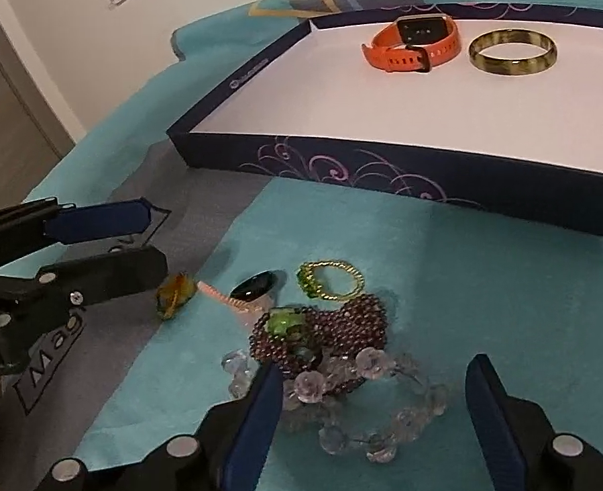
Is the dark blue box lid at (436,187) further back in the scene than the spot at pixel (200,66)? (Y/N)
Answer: N
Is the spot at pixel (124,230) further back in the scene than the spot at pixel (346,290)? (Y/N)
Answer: Y
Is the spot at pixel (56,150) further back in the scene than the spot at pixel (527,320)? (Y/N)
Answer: Y
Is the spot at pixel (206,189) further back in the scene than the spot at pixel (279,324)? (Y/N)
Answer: Y
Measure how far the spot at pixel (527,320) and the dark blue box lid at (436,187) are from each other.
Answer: 70 mm
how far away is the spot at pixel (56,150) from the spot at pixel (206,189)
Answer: 1346 mm
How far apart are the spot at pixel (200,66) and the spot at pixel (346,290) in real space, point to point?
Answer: 448 mm
